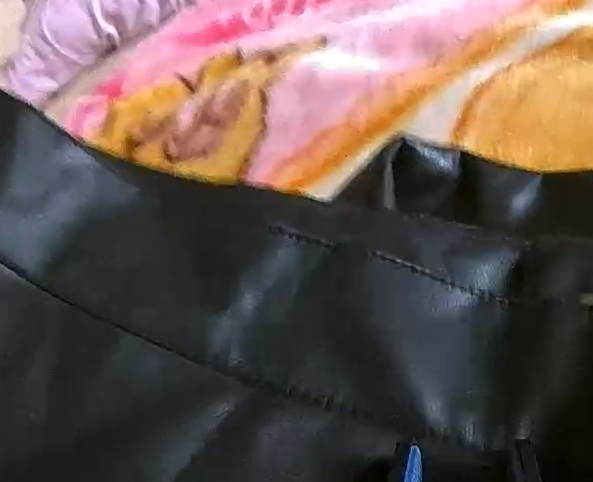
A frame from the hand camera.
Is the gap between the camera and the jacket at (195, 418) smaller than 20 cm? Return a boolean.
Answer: true
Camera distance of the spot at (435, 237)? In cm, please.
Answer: It's roughly 15.4 cm from the lens.
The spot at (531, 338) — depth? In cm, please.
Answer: It's about 12.5 cm away.
